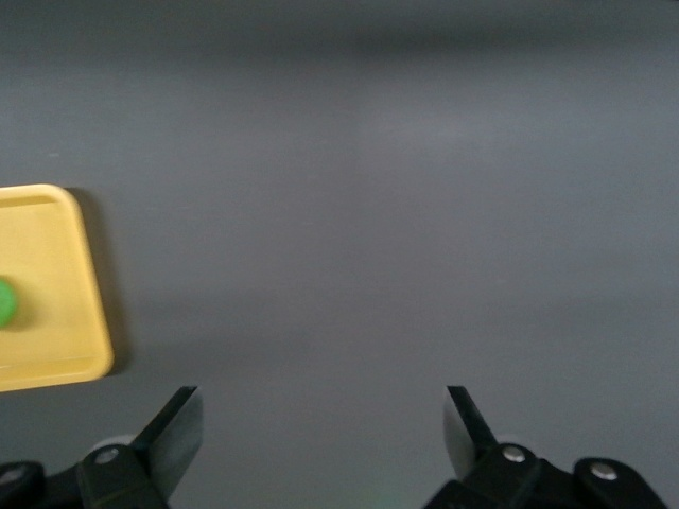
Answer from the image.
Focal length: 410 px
Question: Estimate how far from the lens the surface at (x=491, y=411) is. No need to be exact.
Answer: approximately 64 cm

Question: Estimate how far from the lens the surface at (x=515, y=228) is. No need to be exact.
Answer: approximately 58 cm

Question: Estimate how far from the lens the surface at (x=184, y=299) is. No need to be exact.
Answer: approximately 57 cm

Question: Estimate how far from the lens the surface at (x=500, y=301) is. No need to be exact.
Answer: approximately 61 cm

